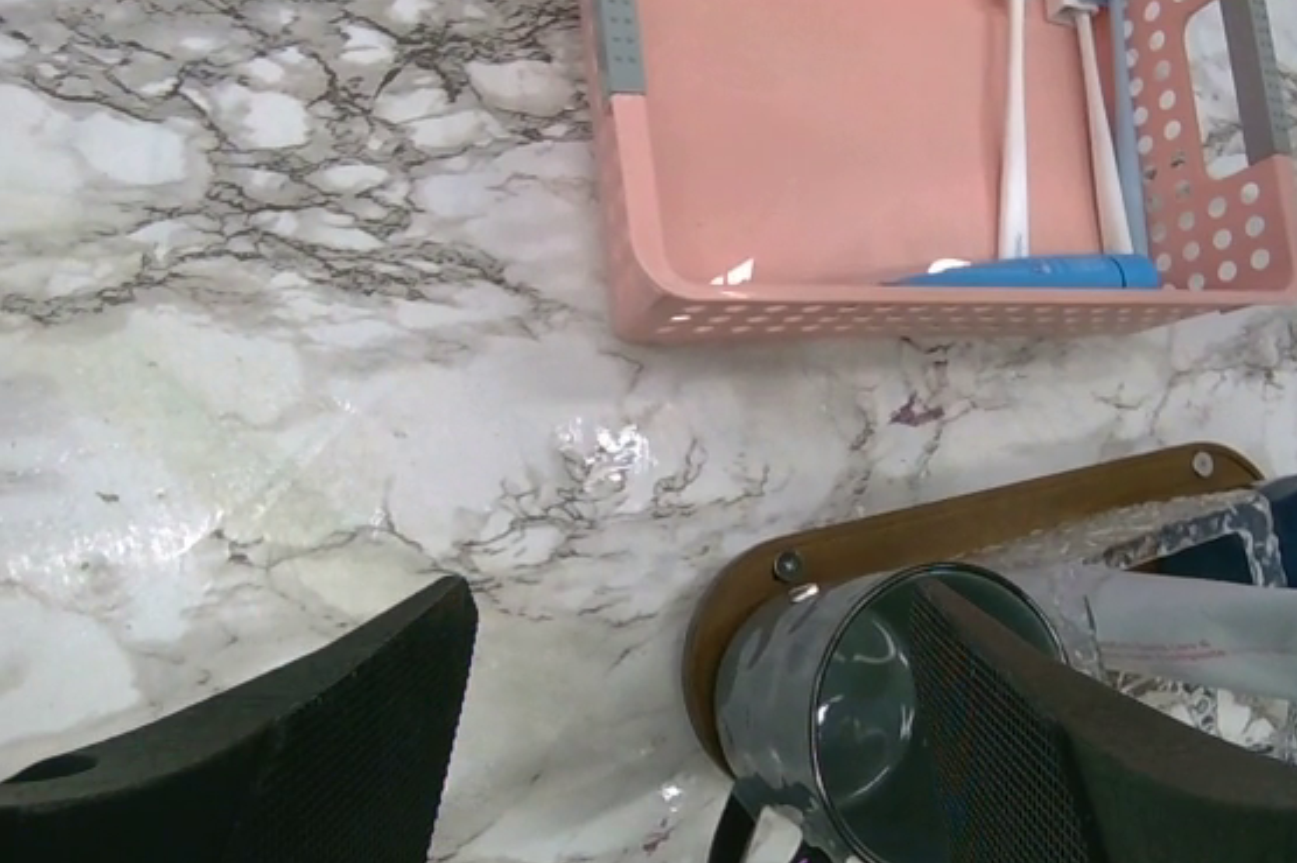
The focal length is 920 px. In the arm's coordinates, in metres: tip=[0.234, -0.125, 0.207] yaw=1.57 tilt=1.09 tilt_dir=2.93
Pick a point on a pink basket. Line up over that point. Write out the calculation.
Pink basket: at (798, 129)
Going straight down, the gripper lands at: (518, 625)
Gap right in the image ~ 0.110 m
Gap up in the image ~ 0.211 m
Image right, in the arm's axes = (cos(yaw), sin(yaw)) = (cos(1.57), sin(1.57)) = (0.001, 1.000)
Image up, in the arm's axes = (-sin(yaw), cos(yaw)) = (-1.000, 0.001)
Move = gap right * image right + gap up * image up = 0.110 * (0.001, 1.000) + 0.211 * (-1.000, 0.001) = (-0.211, 0.110) m
New position = tip + move = (0.234, -0.125) + (-0.211, 0.110) = (0.023, -0.015) m
Length of the move = sqrt((-0.211)**2 + 0.110**2) = 0.238 m
Lined up already (within 0.02 m)? 0.238 >= 0.02, so no
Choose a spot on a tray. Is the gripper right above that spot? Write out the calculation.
Tray: at (943, 530)
Going straight down, the gripper lands at: (518, 625)
Gap right in the image ~ 0.162 m
Gap up in the image ~ 0.037 m
Image right, in the arm's axes = (cos(yaw), sin(yaw)) = (cos(1.57), sin(1.57)) = (0.001, 1.000)
Image up, in the arm's axes = (-sin(yaw), cos(yaw)) = (-1.000, 0.001)
Move = gap right * image right + gap up * image up = 0.162 * (0.001, 1.000) + 0.037 * (-1.000, 0.001) = (-0.037, 0.162) m
New position = tip + move = (0.234, -0.125) + (-0.037, 0.162) = (0.197, 0.037) m
Length of the move = sqrt((-0.037)**2 + 0.162**2) = 0.166 m
Lined up (within 0.02 m)? 0.166 >= 0.02, so no
